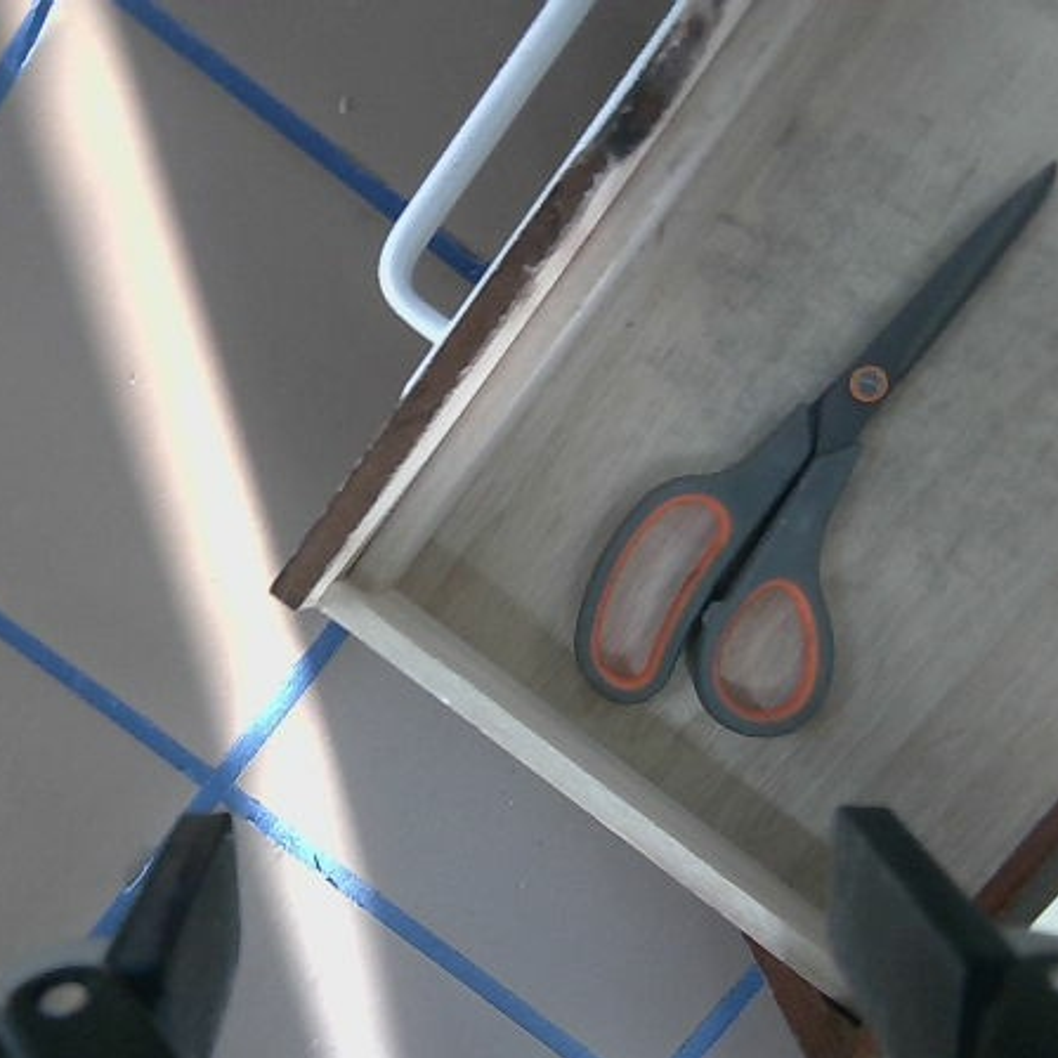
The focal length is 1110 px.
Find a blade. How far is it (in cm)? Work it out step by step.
Position in the image: (948, 289)
Opposite edges: (820, 439), (1040, 170)
Apparent size = sqrt((1040 - 820)**2 + (439 - 170)**2) = 348 px
True size ~ 9.7 cm
Distance = focal length * true size / apparent size = 1110 * 9.7 / 348 = 30.9 cm
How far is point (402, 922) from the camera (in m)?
0.48
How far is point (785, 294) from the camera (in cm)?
32.8
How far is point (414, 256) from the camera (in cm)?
30.7
